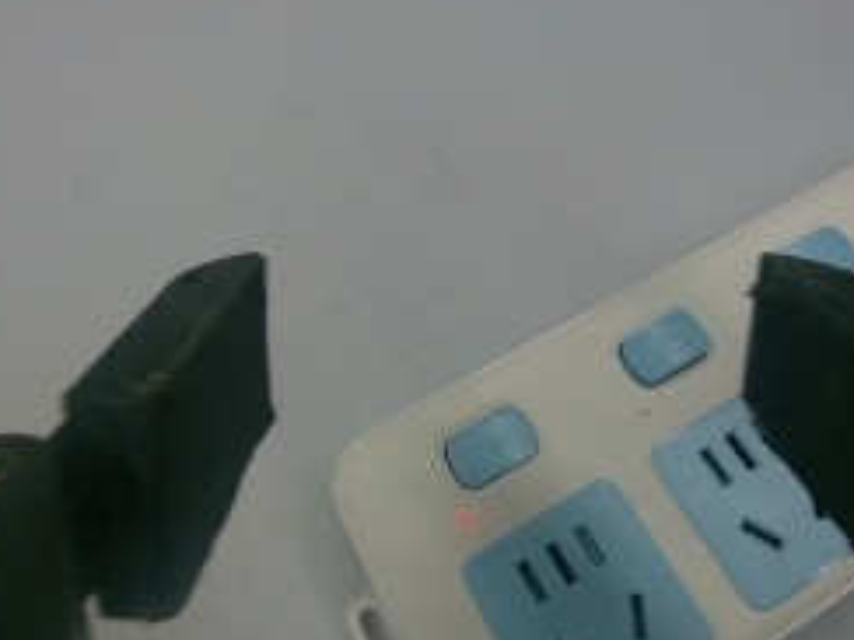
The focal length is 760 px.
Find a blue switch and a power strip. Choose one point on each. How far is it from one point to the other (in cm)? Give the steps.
Blue switch: at (495, 445), depth ≈ 15.0 cm
Power strip: at (593, 536), depth ≈ 14.2 cm
Difference across the image ≈ 2.3 cm
Depth difference = 15.0 − 14.2 = 0.8 cm
Straight-line distance = √(difference across the image² + depth difference²) = √(2.3² + 0.8²) = 2.4 cm
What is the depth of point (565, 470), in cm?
14.8
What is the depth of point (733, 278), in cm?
16.7
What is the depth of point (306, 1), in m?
0.26
